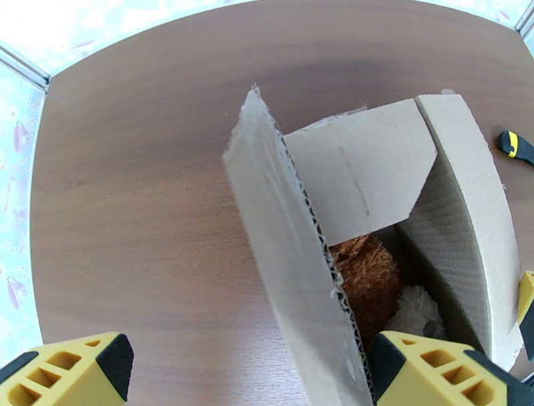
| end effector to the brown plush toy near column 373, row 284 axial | 10.2cm |
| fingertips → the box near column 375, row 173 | 10.9cm |
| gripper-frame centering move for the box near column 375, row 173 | 6.6cm to the right, 3.6cm up |
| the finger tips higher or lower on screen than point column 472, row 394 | higher |
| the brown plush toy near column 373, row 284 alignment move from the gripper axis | 9.8cm to the right, 6.8cm down |
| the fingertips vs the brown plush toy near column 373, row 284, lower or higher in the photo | lower |
